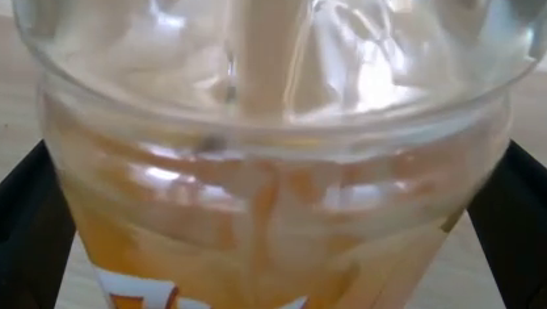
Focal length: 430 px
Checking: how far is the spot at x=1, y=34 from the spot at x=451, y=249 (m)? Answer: approximately 0.455 metres
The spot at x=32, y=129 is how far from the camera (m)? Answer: approximately 0.305 metres
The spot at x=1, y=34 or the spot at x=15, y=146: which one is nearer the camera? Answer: the spot at x=15, y=146
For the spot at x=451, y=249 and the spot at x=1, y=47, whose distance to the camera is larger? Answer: the spot at x=1, y=47
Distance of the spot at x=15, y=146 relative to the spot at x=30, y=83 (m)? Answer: approximately 0.092 metres
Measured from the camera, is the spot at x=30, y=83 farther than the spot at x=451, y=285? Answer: yes
